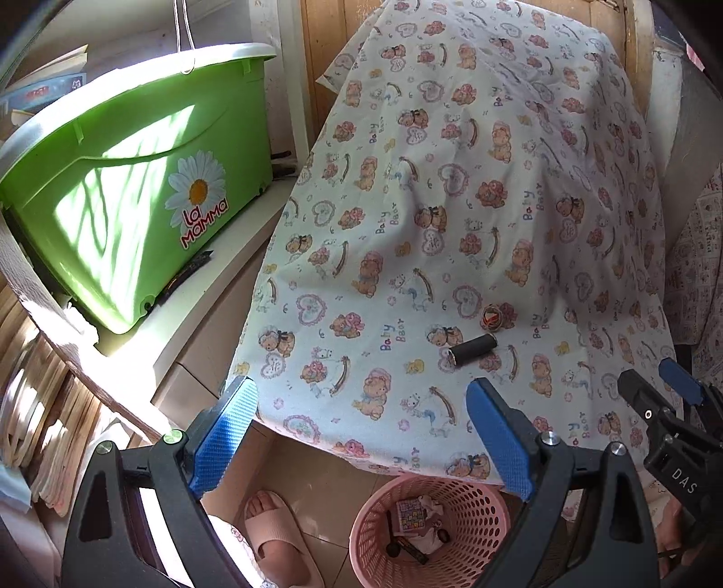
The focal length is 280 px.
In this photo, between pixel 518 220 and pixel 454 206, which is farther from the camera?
pixel 454 206

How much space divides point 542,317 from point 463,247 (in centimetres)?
12.1

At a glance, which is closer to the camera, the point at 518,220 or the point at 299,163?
the point at 518,220

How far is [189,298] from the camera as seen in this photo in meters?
0.29

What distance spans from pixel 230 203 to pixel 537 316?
44.1 cm

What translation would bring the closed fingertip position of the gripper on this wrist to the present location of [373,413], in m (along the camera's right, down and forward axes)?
(0.012, 0.058, 0.088)

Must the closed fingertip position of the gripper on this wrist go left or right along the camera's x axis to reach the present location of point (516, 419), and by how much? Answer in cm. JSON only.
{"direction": "right", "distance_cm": 5.1}

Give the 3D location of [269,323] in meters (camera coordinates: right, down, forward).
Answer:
(-0.092, 0.022, 0.274)

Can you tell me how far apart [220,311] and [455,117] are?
1.236 feet

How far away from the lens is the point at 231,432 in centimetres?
8.3

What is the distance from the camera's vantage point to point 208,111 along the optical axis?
250 mm

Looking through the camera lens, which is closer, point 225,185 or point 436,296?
point 436,296

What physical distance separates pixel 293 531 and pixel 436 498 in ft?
1.00

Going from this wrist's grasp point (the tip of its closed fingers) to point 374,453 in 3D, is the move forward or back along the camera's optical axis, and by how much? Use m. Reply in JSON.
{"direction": "forward", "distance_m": 0.067}

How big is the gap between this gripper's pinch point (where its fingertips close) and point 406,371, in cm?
12.4

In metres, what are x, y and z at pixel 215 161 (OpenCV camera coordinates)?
(-0.196, -0.191, 0.306)

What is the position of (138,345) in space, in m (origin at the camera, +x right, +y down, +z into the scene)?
(-0.259, 0.051, 0.247)

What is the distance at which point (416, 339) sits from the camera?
10.52 inches

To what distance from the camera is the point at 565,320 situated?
245 mm

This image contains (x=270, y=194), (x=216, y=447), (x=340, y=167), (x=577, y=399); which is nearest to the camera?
(x=216, y=447)

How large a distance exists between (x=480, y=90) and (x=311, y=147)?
1.040 ft

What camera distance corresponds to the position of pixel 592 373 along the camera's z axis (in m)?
0.22

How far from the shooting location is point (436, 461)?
187 mm

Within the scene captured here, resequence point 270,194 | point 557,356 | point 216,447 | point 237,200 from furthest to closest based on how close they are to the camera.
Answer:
point 270,194 > point 237,200 > point 557,356 > point 216,447

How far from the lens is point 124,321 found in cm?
23.9

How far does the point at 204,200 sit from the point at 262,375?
24.7cm

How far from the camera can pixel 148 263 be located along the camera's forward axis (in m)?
0.25
